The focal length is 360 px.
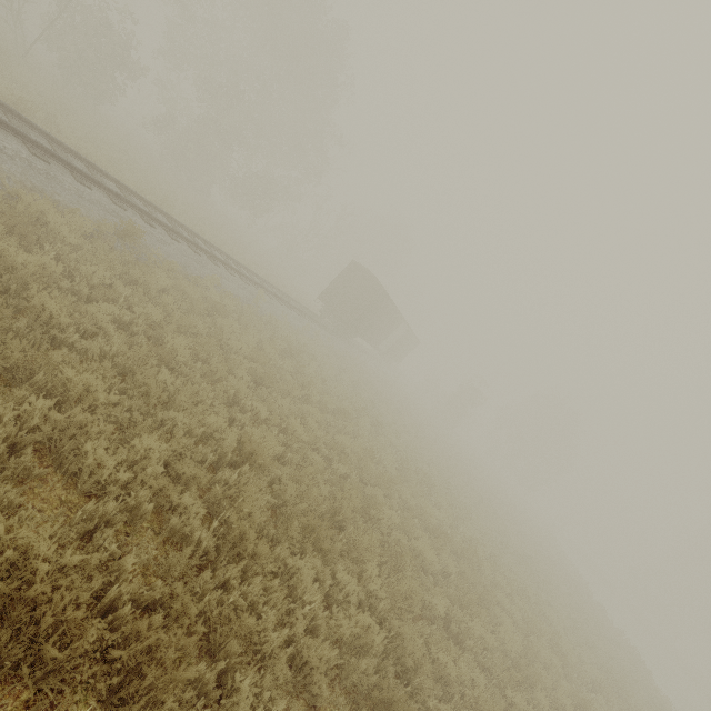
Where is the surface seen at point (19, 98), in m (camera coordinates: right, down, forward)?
(-10.01, -7.66, 10.59)

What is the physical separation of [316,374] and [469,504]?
9805 millimetres

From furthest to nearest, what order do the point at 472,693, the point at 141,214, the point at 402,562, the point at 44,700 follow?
the point at 141,214, the point at 402,562, the point at 472,693, the point at 44,700

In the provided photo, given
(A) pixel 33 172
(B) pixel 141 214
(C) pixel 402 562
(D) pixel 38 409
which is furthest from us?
(B) pixel 141 214

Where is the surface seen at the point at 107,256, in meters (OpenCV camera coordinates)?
(-5.43, -2.17, 7.77)

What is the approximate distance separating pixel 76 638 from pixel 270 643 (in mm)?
2068

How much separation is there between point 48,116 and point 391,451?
58.4ft

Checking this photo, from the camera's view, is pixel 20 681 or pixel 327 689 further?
pixel 327 689

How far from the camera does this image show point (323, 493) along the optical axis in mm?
7211

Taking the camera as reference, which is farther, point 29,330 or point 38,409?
point 29,330

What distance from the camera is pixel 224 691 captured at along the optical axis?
10.7ft

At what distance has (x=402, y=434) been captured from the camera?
18.8m

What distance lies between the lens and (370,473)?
10102 mm

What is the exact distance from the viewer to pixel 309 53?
26.5 meters

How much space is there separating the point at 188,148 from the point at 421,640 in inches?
1211

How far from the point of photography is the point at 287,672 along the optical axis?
3750 mm

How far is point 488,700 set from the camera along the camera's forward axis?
5.83 metres

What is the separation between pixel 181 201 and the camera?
22266mm

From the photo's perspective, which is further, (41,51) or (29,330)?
(41,51)

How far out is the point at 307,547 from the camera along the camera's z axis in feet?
18.2
